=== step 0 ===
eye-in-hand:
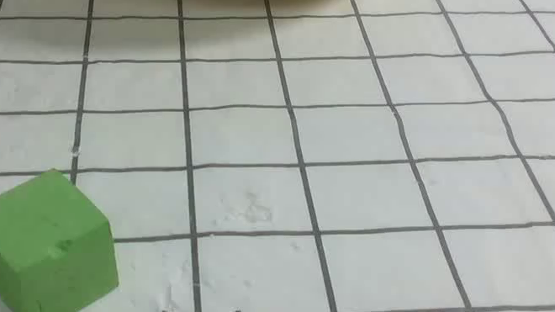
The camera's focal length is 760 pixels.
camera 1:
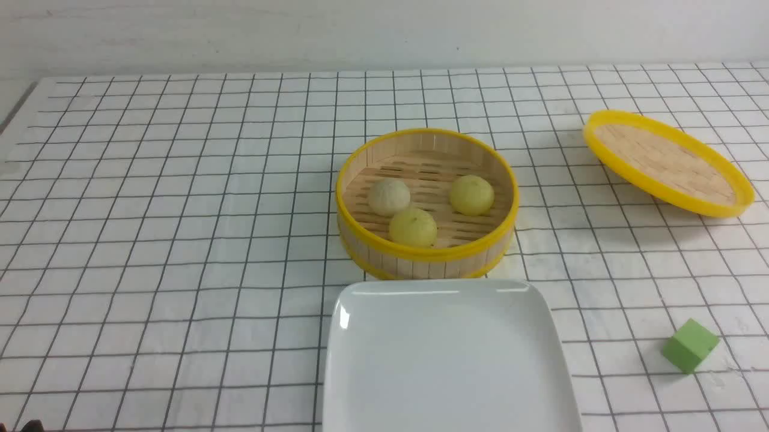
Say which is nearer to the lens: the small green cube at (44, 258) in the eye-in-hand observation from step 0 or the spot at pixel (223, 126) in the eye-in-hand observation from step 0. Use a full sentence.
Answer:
Between the small green cube at (44, 258) in the eye-in-hand observation from step 0 and the spot at pixel (223, 126) in the eye-in-hand observation from step 0, the one more in the foreground is the small green cube at (44, 258) in the eye-in-hand observation from step 0.
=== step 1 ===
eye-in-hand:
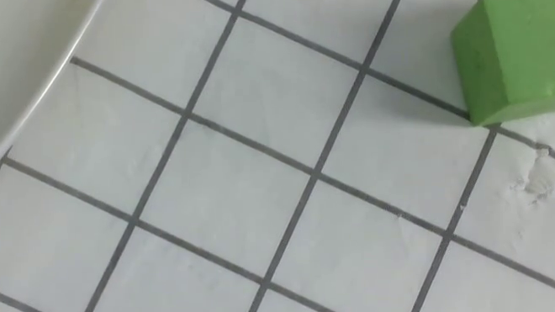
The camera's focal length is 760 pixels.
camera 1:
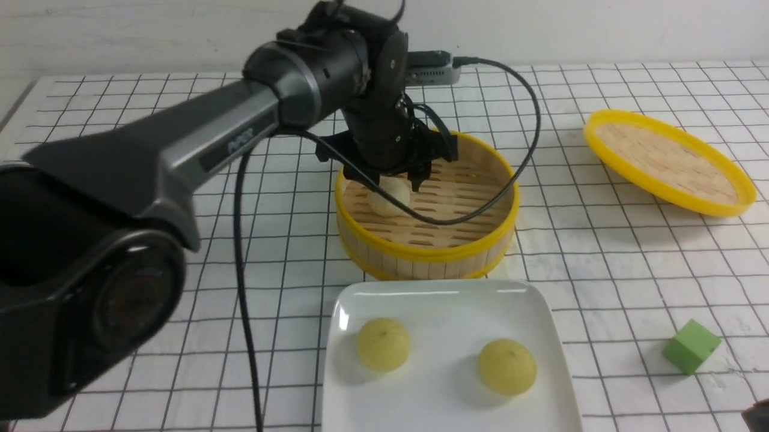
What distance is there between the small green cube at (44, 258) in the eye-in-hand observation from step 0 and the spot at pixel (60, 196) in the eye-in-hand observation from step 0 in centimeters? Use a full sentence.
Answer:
The spot at pixel (60, 196) in the eye-in-hand observation from step 0 lies at a distance from the small green cube at (44, 258) in the eye-in-hand observation from step 0 of about 2.7 centimetres.
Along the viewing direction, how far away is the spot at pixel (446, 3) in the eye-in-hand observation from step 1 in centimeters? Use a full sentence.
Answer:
The spot at pixel (446, 3) in the eye-in-hand observation from step 1 is at a depth of 27.3 centimetres.
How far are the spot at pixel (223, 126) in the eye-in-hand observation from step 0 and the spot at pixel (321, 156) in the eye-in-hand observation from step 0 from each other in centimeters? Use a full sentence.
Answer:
The distance of the spot at pixel (223, 126) in the eye-in-hand observation from step 0 from the spot at pixel (321, 156) in the eye-in-hand observation from step 0 is about 4.6 centimetres.
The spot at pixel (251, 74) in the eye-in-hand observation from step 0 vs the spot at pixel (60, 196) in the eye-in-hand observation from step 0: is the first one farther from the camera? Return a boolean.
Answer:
true
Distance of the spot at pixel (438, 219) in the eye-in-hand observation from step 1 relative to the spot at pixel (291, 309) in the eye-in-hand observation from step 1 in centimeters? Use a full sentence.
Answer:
distance from the spot at pixel (291, 309) in the eye-in-hand observation from step 1 to the spot at pixel (438, 219) in the eye-in-hand observation from step 1 is roughly 5.8 centimetres
